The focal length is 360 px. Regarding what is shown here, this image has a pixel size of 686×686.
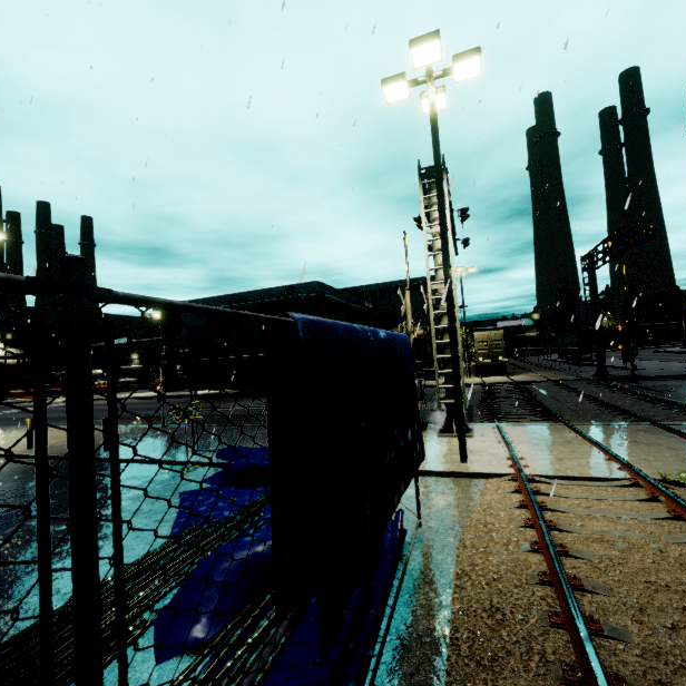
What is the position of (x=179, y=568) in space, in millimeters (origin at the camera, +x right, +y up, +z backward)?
(-2218, -3069, -4886)

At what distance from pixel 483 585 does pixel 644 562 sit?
6.71ft

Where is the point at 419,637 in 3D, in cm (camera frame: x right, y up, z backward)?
(78, -302, -369)

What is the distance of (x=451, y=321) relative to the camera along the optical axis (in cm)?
879

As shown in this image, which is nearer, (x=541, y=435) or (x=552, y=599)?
(x=552, y=599)

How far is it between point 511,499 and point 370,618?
393 cm

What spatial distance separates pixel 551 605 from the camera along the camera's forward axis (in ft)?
12.4

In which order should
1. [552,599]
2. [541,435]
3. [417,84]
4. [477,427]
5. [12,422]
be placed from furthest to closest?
[12,422] > [477,427] > [541,435] > [417,84] > [552,599]

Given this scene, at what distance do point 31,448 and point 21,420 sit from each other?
57.1ft

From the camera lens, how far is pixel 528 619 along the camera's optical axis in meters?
3.61

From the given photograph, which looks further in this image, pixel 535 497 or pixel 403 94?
pixel 403 94

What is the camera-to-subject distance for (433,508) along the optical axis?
6.64 meters

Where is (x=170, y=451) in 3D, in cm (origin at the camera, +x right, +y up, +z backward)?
(-581, -367, -1209)

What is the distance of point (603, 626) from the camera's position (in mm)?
3412

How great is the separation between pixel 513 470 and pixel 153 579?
7.03 meters

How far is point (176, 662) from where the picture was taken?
3.60m

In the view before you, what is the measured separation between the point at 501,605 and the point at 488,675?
0.93m

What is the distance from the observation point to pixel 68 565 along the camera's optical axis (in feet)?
18.3

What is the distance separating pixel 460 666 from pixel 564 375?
29433 mm

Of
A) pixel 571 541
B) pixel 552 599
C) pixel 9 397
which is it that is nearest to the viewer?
pixel 552 599

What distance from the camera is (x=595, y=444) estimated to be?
9.20m

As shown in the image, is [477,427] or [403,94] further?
[477,427]

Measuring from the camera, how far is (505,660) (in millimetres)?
3205
